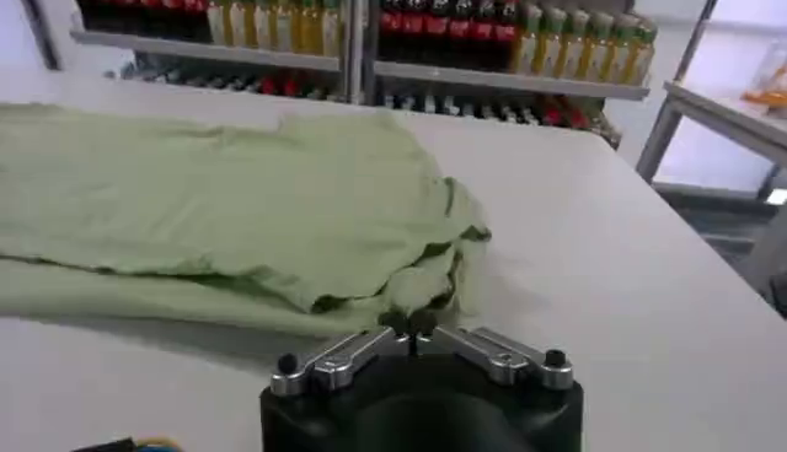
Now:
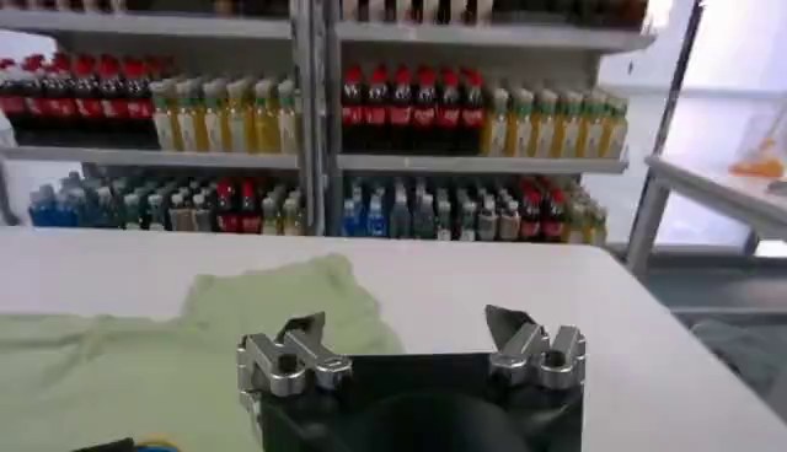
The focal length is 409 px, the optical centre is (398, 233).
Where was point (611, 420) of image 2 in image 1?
[572, 213]
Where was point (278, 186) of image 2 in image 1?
[316, 89]
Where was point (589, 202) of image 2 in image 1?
[606, 127]
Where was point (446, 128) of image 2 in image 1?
[479, 41]
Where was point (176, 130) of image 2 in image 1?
[227, 25]
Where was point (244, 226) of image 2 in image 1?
hidden
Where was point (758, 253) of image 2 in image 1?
[768, 200]
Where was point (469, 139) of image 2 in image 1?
[499, 55]
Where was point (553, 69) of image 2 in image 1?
out of view
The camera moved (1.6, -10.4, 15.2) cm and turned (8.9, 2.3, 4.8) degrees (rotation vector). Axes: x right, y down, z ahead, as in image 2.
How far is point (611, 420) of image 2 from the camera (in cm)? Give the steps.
In image 1: (572, 213)
Lens distortion: small
Without the rotation = (572, 213) rotated by (-8.9, -2.3, -4.8) degrees = (554, 263)
Disparity in y = 263 - 420 = -157 px
Pixels from centre = 263 - 233 = 30 px
Depth = (focal length * move down - pixels from centre * move ahead) / disparity = (409 * (-10.4) - 30 * 15.2) / (-157) = (-4253.6 - 456) / (-157) = -4709.6 / (-157) = 30.0 cm
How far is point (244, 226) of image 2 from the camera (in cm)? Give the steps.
In image 1: hidden, so can't triangulate
Depth by eye ≈ 128.8 cm
